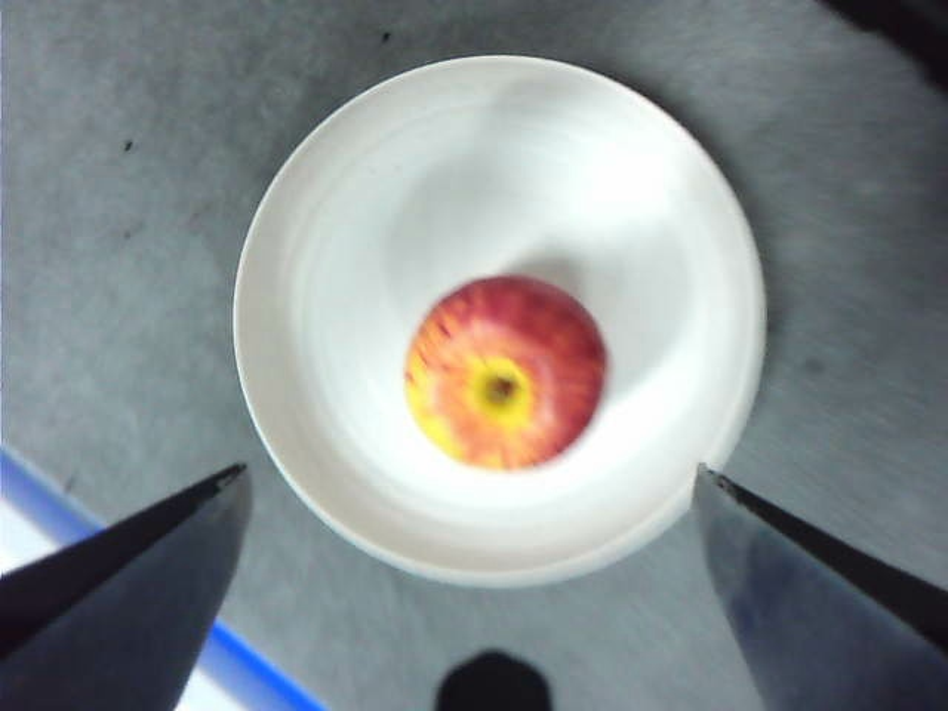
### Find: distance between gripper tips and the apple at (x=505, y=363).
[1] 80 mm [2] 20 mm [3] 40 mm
1

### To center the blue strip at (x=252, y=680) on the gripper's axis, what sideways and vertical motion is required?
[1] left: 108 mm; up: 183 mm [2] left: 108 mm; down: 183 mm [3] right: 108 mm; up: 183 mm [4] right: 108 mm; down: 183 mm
2

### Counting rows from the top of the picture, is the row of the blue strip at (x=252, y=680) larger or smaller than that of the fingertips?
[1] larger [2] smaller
1

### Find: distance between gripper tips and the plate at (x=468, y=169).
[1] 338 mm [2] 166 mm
2

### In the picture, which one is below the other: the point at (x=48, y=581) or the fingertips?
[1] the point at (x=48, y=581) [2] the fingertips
1

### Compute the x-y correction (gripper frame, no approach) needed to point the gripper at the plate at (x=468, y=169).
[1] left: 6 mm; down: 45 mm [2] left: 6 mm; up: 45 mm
2

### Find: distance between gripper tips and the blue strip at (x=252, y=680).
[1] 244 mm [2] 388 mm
1

